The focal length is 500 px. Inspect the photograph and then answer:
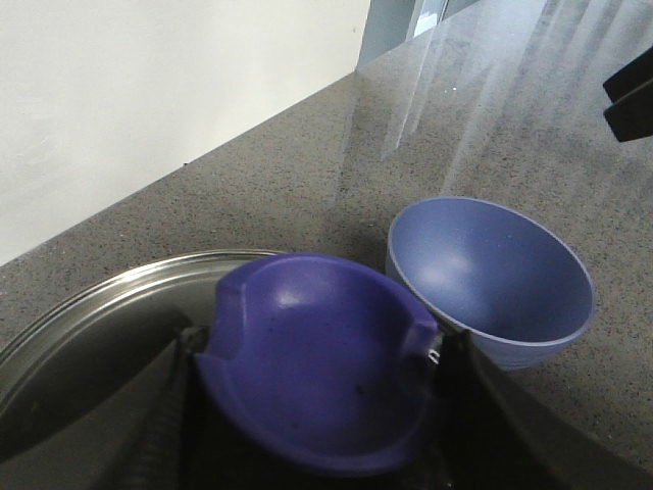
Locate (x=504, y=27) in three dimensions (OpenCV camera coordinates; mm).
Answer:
(358, -399, 1024)

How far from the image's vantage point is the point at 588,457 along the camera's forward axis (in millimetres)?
71

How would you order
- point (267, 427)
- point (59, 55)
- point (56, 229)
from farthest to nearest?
1. point (56, 229)
2. point (59, 55)
3. point (267, 427)

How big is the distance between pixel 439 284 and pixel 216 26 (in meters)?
0.293

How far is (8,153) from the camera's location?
32.7cm

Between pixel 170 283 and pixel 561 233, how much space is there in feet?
1.445

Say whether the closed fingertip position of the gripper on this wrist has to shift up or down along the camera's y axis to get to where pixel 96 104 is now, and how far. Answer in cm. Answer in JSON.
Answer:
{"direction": "up", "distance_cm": 12.0}

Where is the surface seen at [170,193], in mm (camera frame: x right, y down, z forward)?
(-141, -28, 454)

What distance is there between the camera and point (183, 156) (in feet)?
1.594

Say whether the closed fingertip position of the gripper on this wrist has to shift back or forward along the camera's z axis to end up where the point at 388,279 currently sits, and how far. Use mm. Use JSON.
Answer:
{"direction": "forward", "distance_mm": 23}

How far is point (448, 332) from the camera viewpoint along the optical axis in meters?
0.187

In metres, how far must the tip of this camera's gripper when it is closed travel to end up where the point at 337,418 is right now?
0.011

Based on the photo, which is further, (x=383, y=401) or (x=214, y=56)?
(x=214, y=56)

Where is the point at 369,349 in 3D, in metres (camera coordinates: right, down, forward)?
(0.011, 0.032, 0.128)

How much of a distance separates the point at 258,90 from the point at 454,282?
0.295 meters

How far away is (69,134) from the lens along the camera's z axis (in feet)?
1.183

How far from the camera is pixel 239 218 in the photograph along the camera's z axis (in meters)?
0.446

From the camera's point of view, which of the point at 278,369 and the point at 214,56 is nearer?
the point at 278,369

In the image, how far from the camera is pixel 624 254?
0.506 m

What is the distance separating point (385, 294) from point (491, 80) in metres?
0.749

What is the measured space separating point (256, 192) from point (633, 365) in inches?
13.61

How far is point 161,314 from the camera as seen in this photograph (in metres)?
0.184

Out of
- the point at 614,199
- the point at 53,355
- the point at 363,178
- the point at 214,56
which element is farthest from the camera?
the point at 614,199

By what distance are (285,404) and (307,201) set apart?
37.7 cm

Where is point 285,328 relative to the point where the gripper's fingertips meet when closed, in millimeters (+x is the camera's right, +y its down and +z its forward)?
(-10, -7, 13)

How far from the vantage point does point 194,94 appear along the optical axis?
45.8 centimetres

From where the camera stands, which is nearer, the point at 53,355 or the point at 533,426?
the point at 533,426
